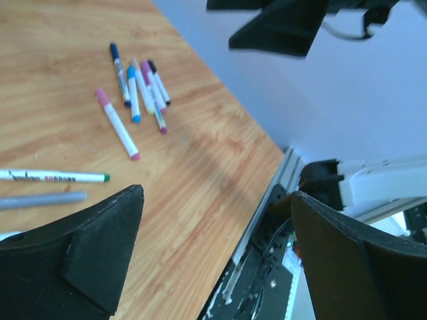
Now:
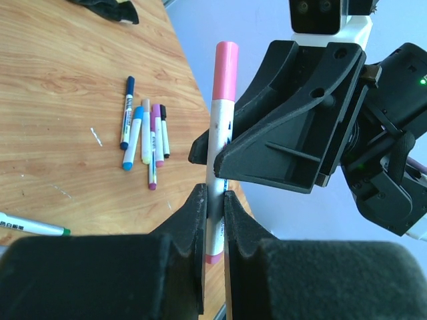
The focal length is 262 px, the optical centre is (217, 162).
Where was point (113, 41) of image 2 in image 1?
[84, 16]
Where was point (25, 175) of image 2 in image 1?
[60, 144]
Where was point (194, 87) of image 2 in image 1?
[175, 35]
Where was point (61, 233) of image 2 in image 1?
[103, 178]
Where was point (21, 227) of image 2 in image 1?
[74, 178]
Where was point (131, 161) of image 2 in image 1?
[138, 114]
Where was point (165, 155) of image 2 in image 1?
[167, 103]
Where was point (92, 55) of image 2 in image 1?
[72, 35]
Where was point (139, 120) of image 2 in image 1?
[133, 79]
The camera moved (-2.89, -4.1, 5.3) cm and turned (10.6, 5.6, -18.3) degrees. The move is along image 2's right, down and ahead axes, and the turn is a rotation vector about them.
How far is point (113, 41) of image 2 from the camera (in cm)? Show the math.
In image 1: (84, 16)
Lens distortion: small
Without the rotation = (84, 16) rotated by (-10.6, -5.6, 18.3) degrees = (109, 33)
Disparity in y = 33 - 41 = -8 px, too small to triangulate
Estimated depth ≈ 43.8 cm
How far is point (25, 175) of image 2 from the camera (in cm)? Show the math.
In image 1: (60, 144)
Lens distortion: small
Without the rotation = (60, 144) rotated by (-10.6, -5.6, 18.3) degrees = (33, 137)
Disparity in y = 137 - 175 = -38 px
Pixels from centre = 137 - 162 = -25 px
Depth = (focal length * move down - pixels from centre * move ahead) / disparity = (262 * (-4.1) - (-25) * 5.3) / (-38) = (-1074.2 - (-132.5)) / (-38) = -941.7 / (-38) = 24.8 cm
